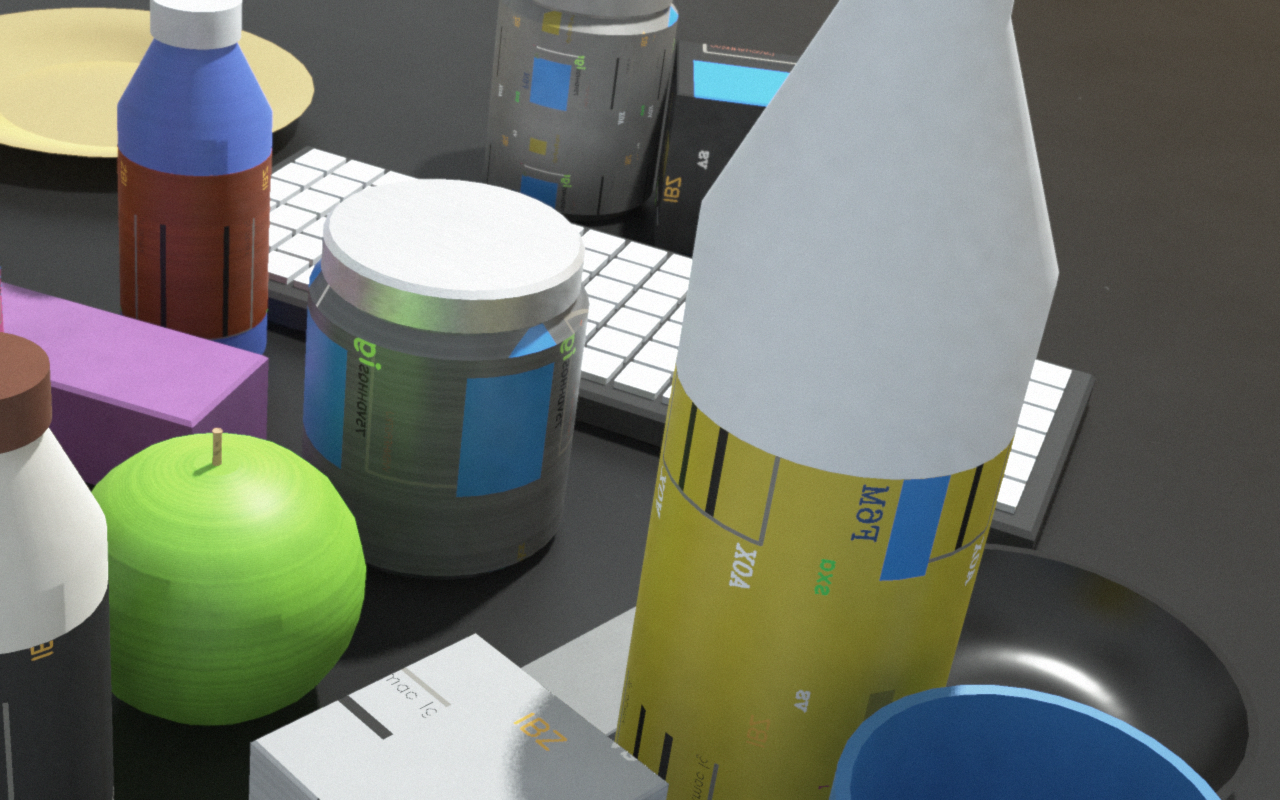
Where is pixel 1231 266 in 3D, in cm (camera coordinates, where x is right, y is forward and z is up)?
(28.1, 85.6, 6.3)

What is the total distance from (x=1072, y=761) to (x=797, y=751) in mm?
59

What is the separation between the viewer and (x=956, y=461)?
0.368 metres

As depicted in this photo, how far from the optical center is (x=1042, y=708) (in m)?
0.383

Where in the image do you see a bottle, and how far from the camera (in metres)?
(195, 179), 0.611 metres

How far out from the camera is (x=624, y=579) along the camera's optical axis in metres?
0.578

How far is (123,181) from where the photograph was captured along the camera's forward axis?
622mm

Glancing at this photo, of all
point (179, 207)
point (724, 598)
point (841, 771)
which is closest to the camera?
point (841, 771)

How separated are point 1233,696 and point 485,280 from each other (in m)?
0.248

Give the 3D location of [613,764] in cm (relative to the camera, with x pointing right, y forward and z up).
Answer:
(-0.5, 37.2, -7.5)

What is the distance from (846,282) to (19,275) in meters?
0.449

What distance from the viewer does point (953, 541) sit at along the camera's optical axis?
382 millimetres

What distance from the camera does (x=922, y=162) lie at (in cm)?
34.3

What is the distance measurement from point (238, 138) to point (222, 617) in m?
0.215

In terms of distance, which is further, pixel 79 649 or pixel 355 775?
pixel 79 649

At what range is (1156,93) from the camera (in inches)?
41.70

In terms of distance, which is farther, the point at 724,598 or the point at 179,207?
the point at 179,207

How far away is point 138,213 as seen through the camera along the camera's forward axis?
24.46 inches
